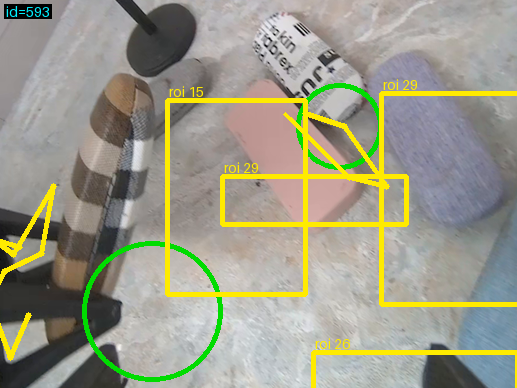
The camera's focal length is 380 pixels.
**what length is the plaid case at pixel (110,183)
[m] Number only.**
0.122

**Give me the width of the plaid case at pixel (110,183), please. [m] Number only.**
0.039

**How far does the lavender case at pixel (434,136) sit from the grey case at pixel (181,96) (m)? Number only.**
0.295

